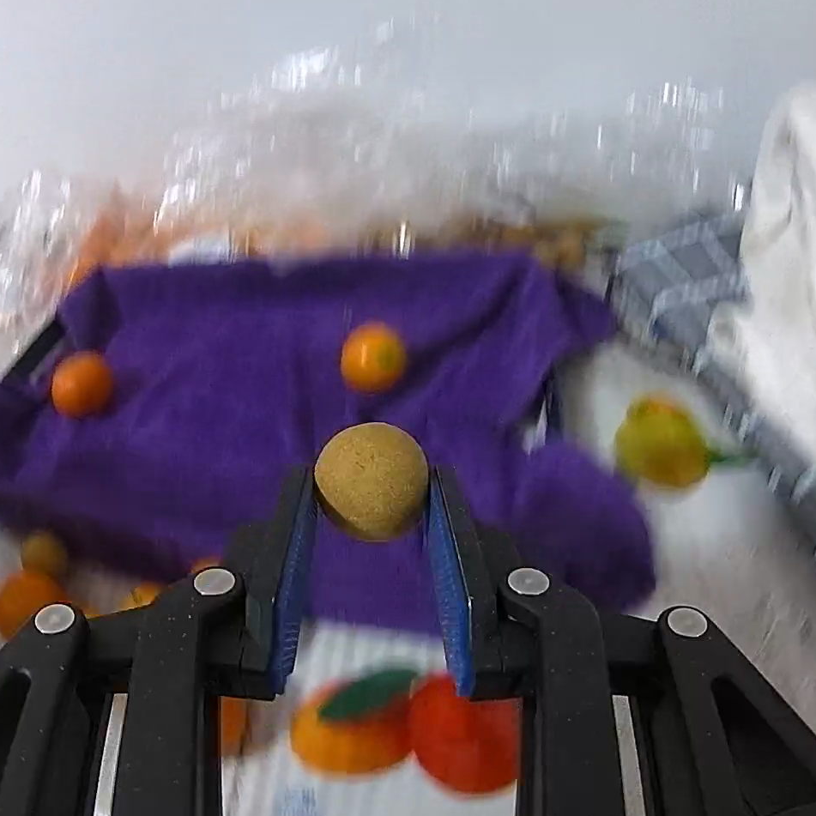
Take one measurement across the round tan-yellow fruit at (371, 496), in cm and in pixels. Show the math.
Real size ≈ 2.7 cm
Edge pixels: (371, 423), (371, 541)
Size in the image = 541 − 423 = 118 px
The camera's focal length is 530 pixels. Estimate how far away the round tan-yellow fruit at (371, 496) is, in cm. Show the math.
Depth = focal length × real size / size in the image = 530 × 2.7 / 118 = 12.1 cm
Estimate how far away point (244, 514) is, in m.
0.23
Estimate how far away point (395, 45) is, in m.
0.29
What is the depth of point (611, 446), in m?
0.23
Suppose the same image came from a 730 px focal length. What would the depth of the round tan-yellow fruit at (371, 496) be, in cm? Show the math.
Depth = focal length × real size / size in the image = 730 × 2.7 / 118 = 16.7 cm
